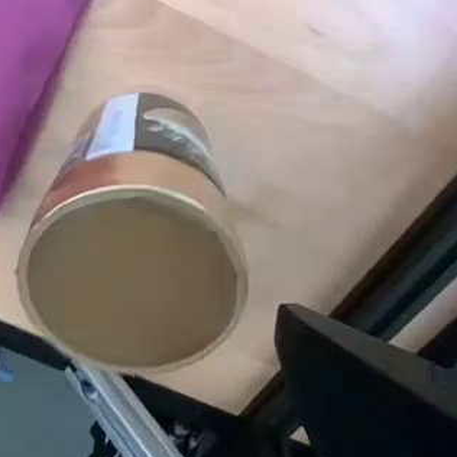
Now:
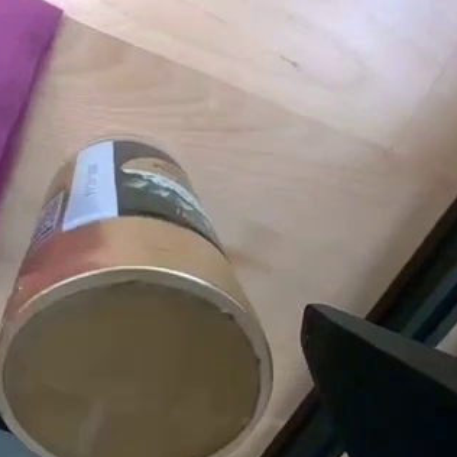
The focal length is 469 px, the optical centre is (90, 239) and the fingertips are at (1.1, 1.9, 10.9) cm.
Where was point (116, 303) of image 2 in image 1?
[123, 216]
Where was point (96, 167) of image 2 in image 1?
[121, 112]
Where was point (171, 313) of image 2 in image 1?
[167, 228]
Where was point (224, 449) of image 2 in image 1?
[202, 352]
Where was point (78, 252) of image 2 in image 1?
[97, 173]
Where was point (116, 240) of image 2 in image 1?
[129, 167]
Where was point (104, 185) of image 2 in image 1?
[125, 127]
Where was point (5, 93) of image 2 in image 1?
[47, 40]
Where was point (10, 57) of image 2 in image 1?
[54, 7]
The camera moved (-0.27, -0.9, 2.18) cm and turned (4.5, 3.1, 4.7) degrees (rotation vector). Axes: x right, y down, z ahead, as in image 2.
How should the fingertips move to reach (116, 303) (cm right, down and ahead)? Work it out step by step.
Same point in image 1: (123, 216)
Lens distortion: small
With the camera's turn undone = (123, 216) rotated by (-4.5, -3.1, -4.7) degrees = (97, 251)
Shift in y = 251 - 303 = -52 px
Pixels from centre = 251 - 239 = 12 px
Depth = (focal length * move down - pixels from centre * move ahead) / shift = (469 * (-0.9) - 12 * 2.18) / (-52) = (-422.1 - 26.16) / (-52) = -448.26 / (-52) = 8.6 cm
Right of the camera = (x - centre x) * depth / focal length = (116 - 90) * 8.6 / 469 = 0.5 cm
Down from the camera = (y - centre y) * depth / focal length = (303 - 239) * 8.6 / 469 = 1.2 cm
Offset = (right, down, depth) - fingertips = (0.5, 1.2, 8.6) - (1.1, 1.9, 10.9) = (-0.6, -0.7, -2.3) cm
Between the fingers? maybe
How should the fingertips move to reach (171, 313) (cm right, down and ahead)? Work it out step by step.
Same point in image 1: (167, 228)
Lens distortion: small
With the camera's turn undone = (167, 228) rotated by (-4.5, -3.1, -4.7) degrees = (142, 260)
Shift in y = 260 - 313 = -53 px
Pixels from centre = 260 - 239 = 21 px
Depth = (focal length * move down - pixels from centre * move ahead) / shift = (469 * (-0.9) - 21 * 2.18) / (-53) = (-422.1 - 45.78) / (-53) = -467.88 / (-53) = 8.8 cm
Right of the camera = (x - centre x) * depth / focal length = (171 - 90) * 8.8 / 469 = 1.5 cm
Down from the camera = (y - centre y) * depth / focal length = (313 - 239) * 8.8 / 469 = 1.4 cm
Offset = (right, down, depth) - fingertips = (1.5, 1.4, 8.8) - (1.1, 1.9, 10.9) = (0.4, -0.5, -2.1) cm
Between the fingers? maybe
